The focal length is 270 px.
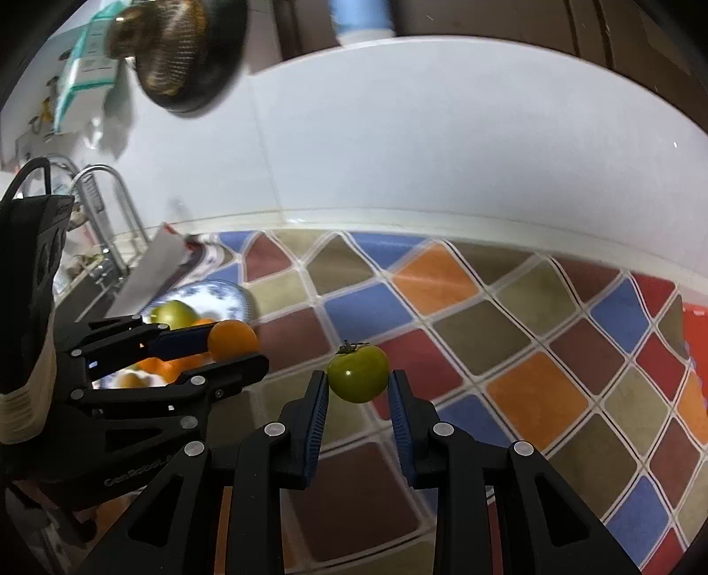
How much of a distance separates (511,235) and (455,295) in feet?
0.29

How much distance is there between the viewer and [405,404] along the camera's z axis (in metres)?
0.09

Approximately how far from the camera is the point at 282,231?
1.075 ft

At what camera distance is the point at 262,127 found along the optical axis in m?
0.26

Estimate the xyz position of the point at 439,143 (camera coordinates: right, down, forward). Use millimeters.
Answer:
(78, -154, 219)

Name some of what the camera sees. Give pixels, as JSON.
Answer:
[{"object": "dark round pan", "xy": [186, 53]}, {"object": "dark stalk", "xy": [349, 348]}]

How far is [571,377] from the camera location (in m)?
0.17

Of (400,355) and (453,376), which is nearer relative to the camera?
(453,376)

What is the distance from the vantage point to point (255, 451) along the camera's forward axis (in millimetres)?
64

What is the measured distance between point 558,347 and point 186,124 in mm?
528

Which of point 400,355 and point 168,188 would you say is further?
point 168,188

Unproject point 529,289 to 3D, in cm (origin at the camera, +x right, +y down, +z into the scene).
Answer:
(16.7, -1.5, 22.9)

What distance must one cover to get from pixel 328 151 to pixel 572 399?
12.93 inches

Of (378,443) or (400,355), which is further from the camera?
(400,355)

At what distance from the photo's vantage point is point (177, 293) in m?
0.32

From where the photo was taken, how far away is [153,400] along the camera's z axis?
0.267ft

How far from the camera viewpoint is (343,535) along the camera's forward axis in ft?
0.38

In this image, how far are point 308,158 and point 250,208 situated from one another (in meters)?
0.13
